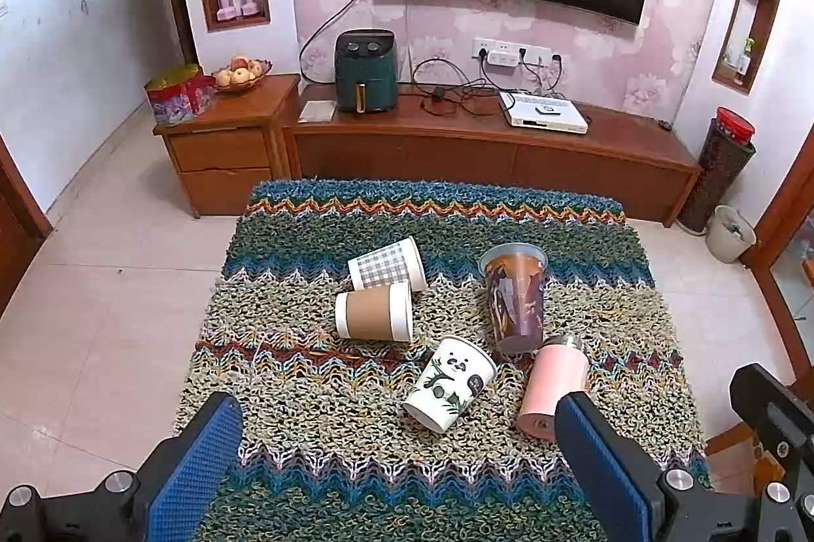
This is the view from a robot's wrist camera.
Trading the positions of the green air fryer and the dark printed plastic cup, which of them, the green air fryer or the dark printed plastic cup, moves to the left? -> The dark printed plastic cup.
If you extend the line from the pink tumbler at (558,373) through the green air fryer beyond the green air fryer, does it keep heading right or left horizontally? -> Left.
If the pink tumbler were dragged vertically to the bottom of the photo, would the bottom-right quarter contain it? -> Yes.
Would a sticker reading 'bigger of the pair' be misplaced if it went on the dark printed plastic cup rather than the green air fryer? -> Yes.
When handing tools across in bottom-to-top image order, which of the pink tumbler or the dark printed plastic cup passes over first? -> The pink tumbler.
